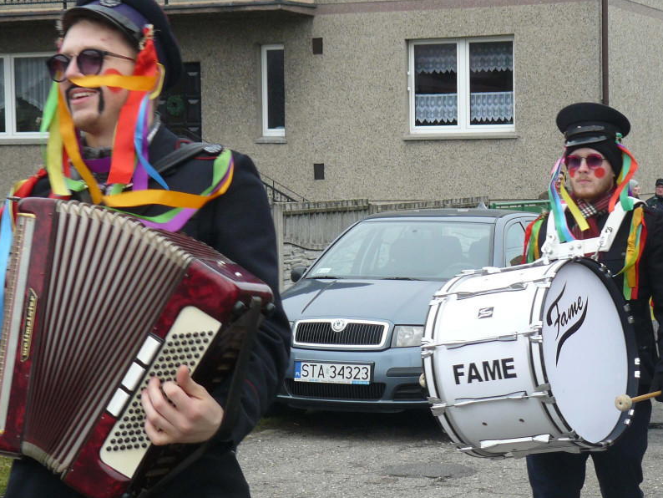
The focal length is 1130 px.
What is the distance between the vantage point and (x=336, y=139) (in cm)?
1889

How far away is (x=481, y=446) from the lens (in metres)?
3.94

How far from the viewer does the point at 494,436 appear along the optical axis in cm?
388

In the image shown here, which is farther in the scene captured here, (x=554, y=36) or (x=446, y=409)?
(x=554, y=36)

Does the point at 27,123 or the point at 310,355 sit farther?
the point at 27,123

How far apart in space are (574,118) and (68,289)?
2762 millimetres

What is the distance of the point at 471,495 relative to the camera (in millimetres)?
6525

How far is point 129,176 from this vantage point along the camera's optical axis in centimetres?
240

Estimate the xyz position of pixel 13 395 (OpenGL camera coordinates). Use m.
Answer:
(-0.63, -0.29, -2.25)

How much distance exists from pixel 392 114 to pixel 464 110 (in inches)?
46.9

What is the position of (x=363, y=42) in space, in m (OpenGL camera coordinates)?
(0.53, 3.43, -18.64)

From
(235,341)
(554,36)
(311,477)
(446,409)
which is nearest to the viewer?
(235,341)

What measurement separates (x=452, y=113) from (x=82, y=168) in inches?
642

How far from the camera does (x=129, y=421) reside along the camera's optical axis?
211cm

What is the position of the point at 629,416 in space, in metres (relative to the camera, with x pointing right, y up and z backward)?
(1.06, -0.60, -4.01)

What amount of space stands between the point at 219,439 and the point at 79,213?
20.7 inches

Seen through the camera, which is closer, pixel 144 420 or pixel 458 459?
pixel 144 420

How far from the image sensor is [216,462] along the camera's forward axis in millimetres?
2386

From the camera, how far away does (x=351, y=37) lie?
18685 millimetres

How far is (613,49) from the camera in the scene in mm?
18227

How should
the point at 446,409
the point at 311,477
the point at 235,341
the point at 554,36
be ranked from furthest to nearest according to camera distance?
1. the point at 554,36
2. the point at 311,477
3. the point at 446,409
4. the point at 235,341

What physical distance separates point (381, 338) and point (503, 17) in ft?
36.2

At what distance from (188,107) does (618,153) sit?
16.0m
